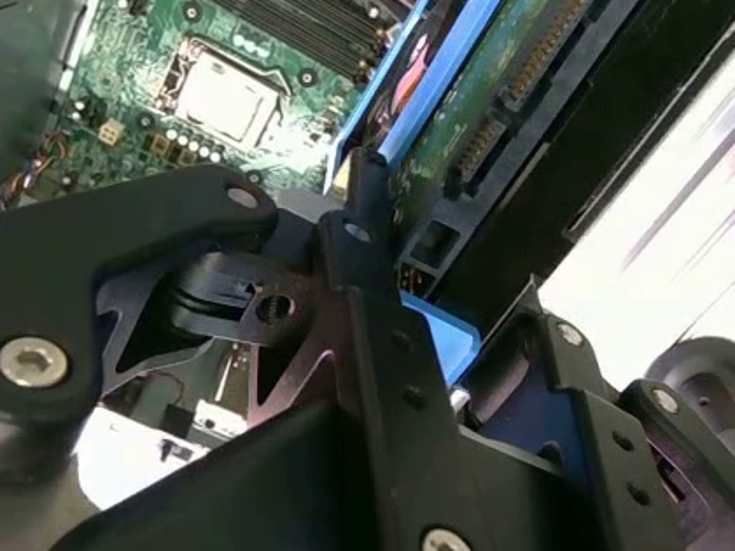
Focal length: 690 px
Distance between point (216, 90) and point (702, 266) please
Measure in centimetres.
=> Approximately 34.9 cm.
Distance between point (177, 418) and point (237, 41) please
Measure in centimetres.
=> Approximately 21.3 cm.
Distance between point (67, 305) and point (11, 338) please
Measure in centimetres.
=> Approximately 0.8 cm.
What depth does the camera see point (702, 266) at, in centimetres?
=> 48.3 cm from the camera.
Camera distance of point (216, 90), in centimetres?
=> It's about 41.2 cm away.
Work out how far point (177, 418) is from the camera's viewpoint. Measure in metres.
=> 0.362 m or so.
